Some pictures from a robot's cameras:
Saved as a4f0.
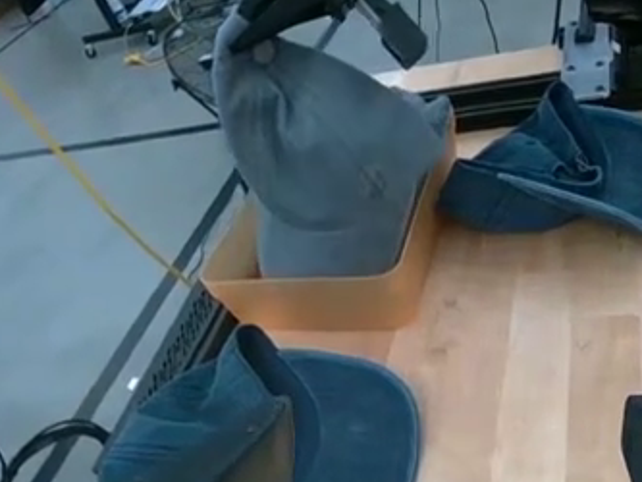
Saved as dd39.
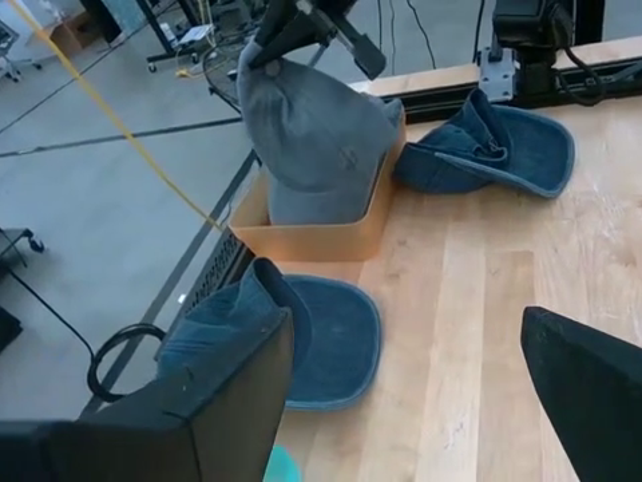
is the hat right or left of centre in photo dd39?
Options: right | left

right

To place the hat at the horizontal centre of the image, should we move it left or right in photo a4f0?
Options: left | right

left

